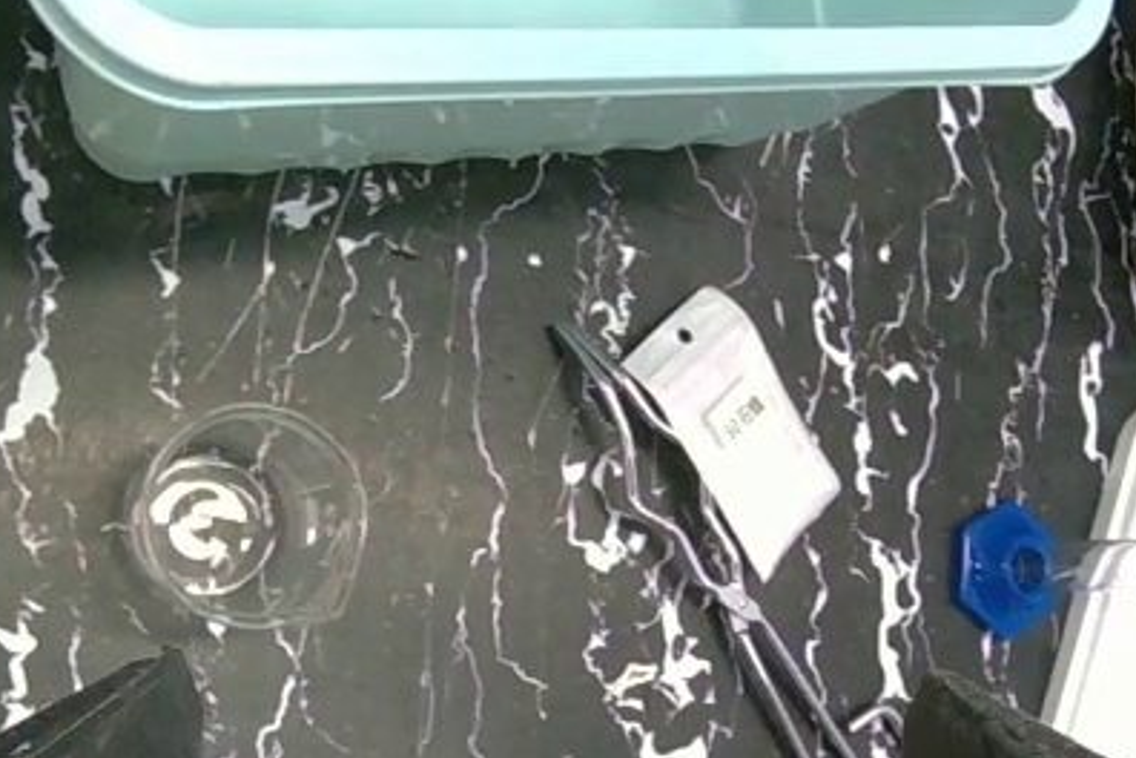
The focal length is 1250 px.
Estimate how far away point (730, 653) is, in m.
0.457
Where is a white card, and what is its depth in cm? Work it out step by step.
Position in the image: (704, 366)
Endpoints: (670, 316), (805, 530)
Span in the image = sqrt((805 - 670)**2 + (530 - 316)**2) = 253 px
Physical span ~ 9.5 cm
Distance from the camera = focal length * physical span / span in the image = 1250 * 9.5 / 253 = 46.9 cm
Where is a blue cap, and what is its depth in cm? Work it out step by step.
Position in the image: (999, 538)
Endpoints: (1004, 501), (1004, 635)
Span in the image = 635 - 501 = 134 px
Physical span ~ 5.6 cm
Distance from the camera = focal length * physical span / span in the image = 1250 * 5.6 / 134 = 52.2 cm
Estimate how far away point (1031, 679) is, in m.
0.524
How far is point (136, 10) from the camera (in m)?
0.230
